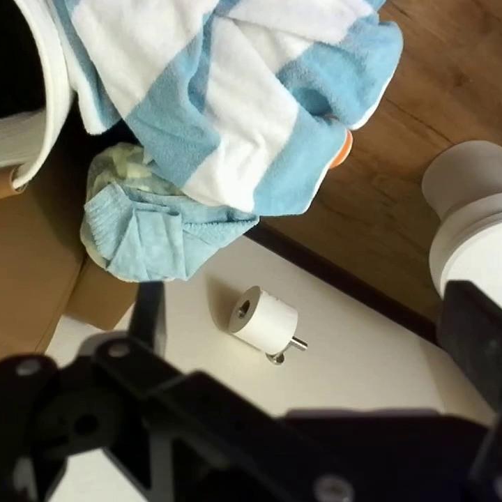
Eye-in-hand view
Q1. Versus the crumpled blue-and-white striped towel at 243,104, is the paper roll closer or farther in camera depth?
A1. farther

Q2. is the plain light-blue cloth at 151,237 left or right of the crumpled blue-and-white striped towel at 243,104 in this picture?
A2. left

Q3. To end up at the paper roll, should the plain light-blue cloth at 151,237 be nudged left or right?
A3. right

Q4. To get to the paper roll, what vertical direction in the photo does the crumpled blue-and-white striped towel at 243,104 need to move in?
A4. down

Q5. Does the paper roll have a width larger than 3 inches?
A5. yes

